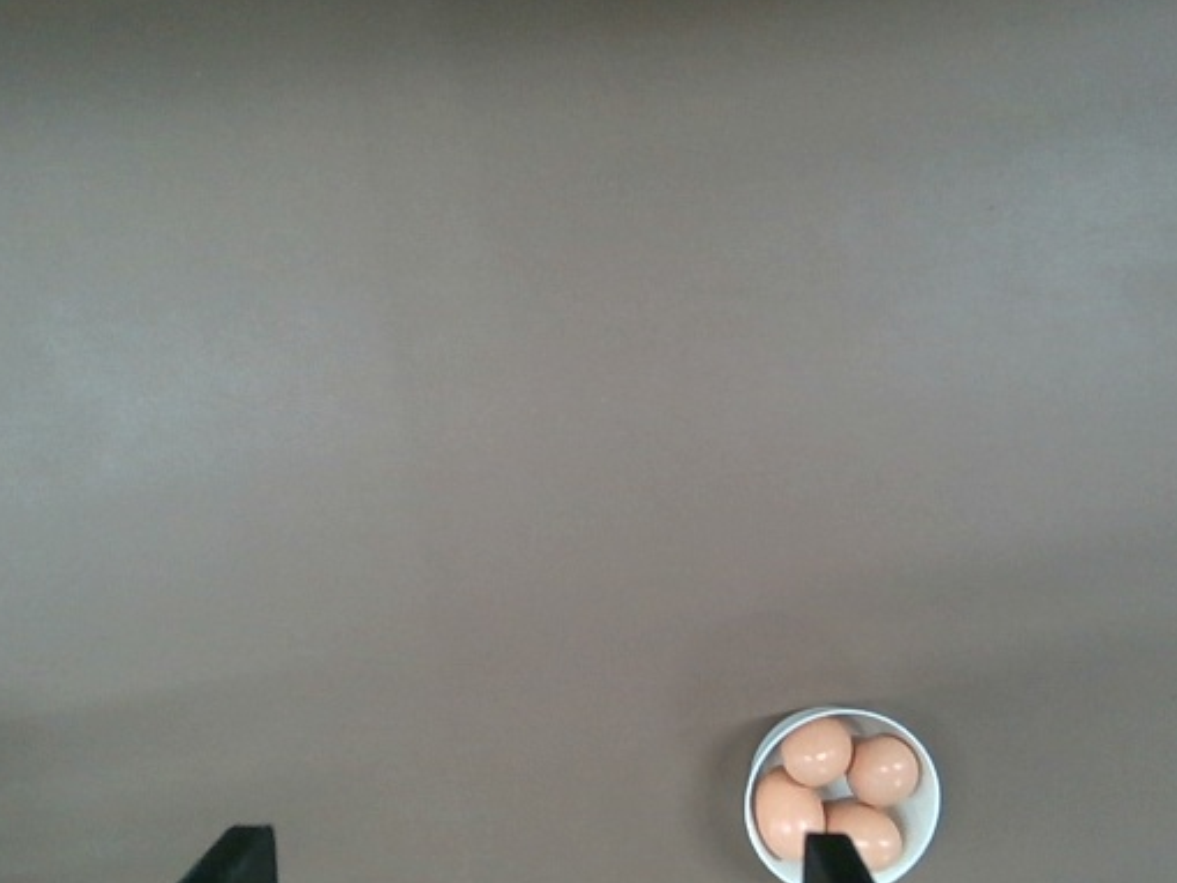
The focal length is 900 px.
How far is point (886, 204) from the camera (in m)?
0.54
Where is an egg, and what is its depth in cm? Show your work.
Location: (789, 810)
Endpoints: (763, 840), (803, 789)
Size in the image = √((803 - 763)² + (840 - 789)²) = 65 px
Actual size ≈ 3.9 cm
Depth = focal length · actual size / size in the image = 900 · 3.9 / 65 = 54.0 cm
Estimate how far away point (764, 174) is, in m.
0.54
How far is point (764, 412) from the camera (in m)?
0.55
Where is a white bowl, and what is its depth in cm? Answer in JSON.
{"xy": [916, 812], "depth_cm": 53.9}
